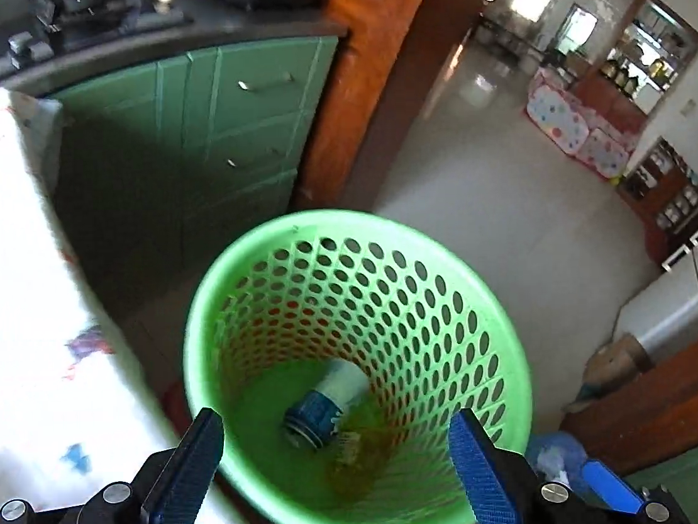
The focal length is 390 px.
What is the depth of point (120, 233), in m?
0.730
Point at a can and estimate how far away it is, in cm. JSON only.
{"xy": [311, 423], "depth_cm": 42.4}
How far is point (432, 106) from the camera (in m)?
2.418
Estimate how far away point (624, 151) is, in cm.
269.8
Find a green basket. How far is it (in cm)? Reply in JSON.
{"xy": [308, 290], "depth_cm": 38.8}
